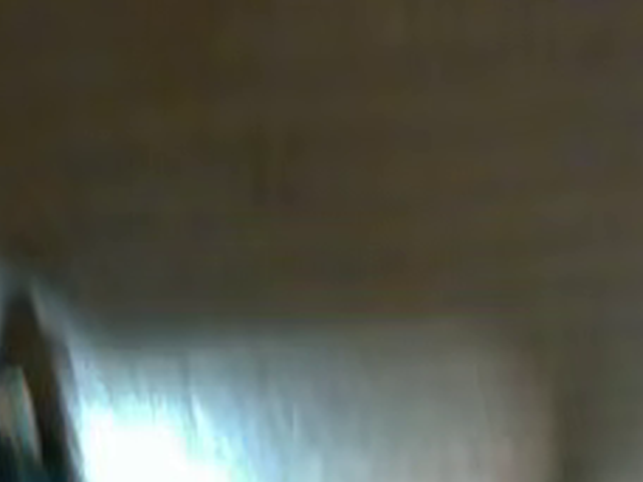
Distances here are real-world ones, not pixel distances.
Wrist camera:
The vector from pixel x=9, y=438 to pixel x=449, y=418 has a length of 43 mm.
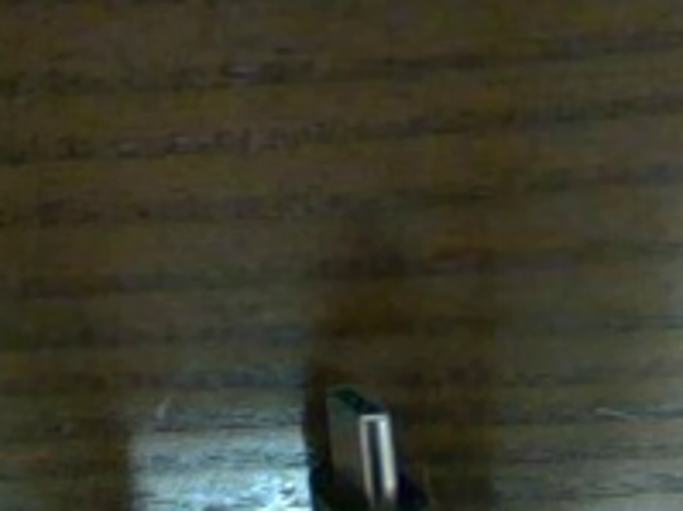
The vector from pixel x=406, y=36 to pixel x=427, y=60 has a length of 2 mm.
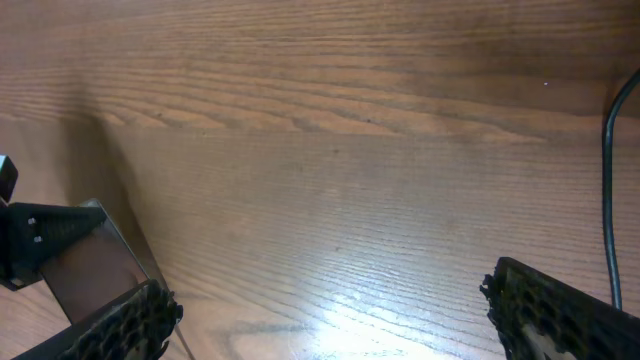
The vector from pixel x=247, y=35 to pixel x=495, y=164 has a length of 271 mm.
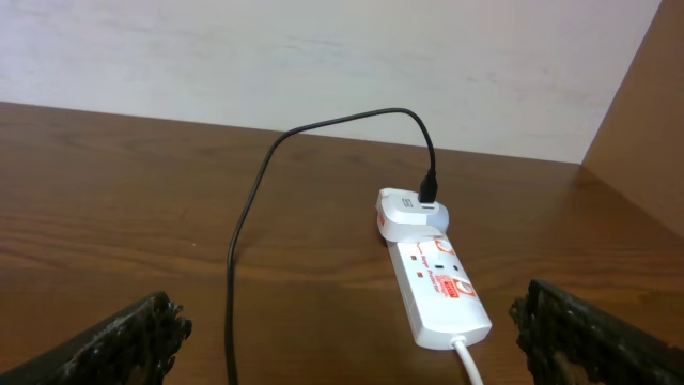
The vector from pixel x=112, y=213 to pixel x=464, y=272 has a length of 360 mm.
